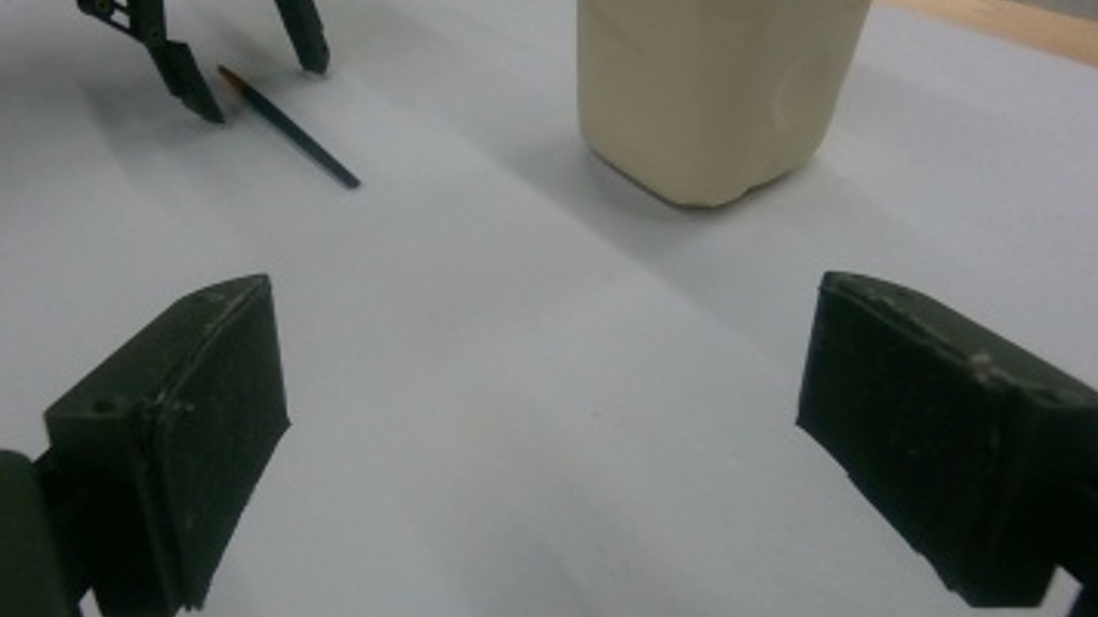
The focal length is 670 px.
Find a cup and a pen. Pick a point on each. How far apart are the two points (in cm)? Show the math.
Cup: at (717, 66), depth: about 21.3 cm
Pen: at (297, 128), depth: about 31.9 cm
Offset in the image plane: about 16.5 cm
Depth offset = 31.9 - 21.3 = 10.6 cm
Distance = sqrt(offset in the image plane^2 + depth offset^2) = sqrt(16.5^2 + 10.6^2) = 19.6 cm
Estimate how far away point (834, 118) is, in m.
0.296
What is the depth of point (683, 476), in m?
0.183
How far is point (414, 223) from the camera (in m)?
0.269
